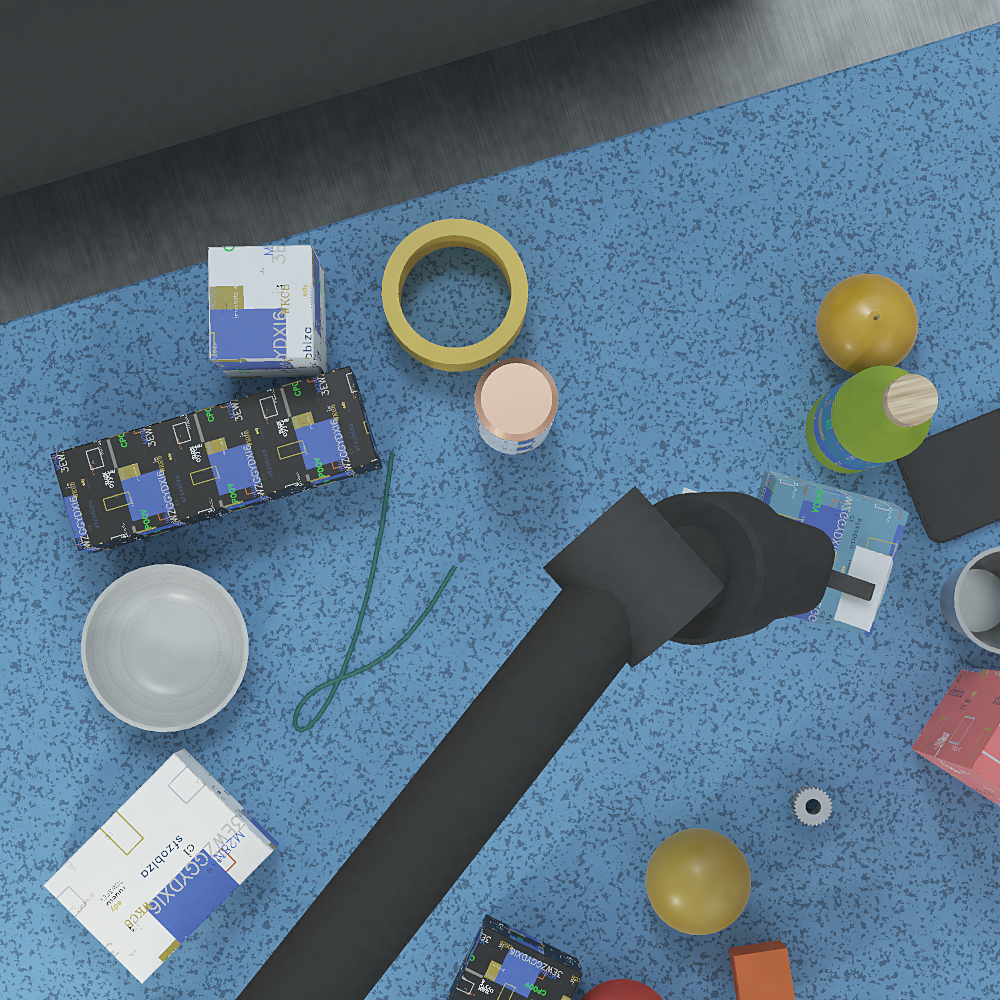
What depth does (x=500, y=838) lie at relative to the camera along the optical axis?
152.6cm

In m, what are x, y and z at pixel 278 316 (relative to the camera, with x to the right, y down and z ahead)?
(-0.141, -0.117, 1.421)

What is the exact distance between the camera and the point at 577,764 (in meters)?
1.529

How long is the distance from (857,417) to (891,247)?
0.215 meters

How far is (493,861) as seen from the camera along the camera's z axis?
152.6 centimetres

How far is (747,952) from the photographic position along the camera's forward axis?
1.495 m

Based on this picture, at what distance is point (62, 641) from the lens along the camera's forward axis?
1531 millimetres

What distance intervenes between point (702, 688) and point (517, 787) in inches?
23.57

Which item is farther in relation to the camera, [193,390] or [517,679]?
[193,390]

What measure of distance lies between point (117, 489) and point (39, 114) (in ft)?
2.108

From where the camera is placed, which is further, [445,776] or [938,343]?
[938,343]

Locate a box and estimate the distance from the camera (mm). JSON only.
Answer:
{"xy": [216, 461], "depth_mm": 1468}

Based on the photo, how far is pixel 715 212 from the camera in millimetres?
1548

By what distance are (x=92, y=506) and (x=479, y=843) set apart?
1.968ft

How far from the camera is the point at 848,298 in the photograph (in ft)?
4.883

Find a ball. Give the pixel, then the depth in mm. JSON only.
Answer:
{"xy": [698, 881], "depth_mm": 1457}

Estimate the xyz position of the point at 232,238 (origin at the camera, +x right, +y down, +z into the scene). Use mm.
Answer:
(-269, -263, 2245)

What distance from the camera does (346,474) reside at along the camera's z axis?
4.916ft
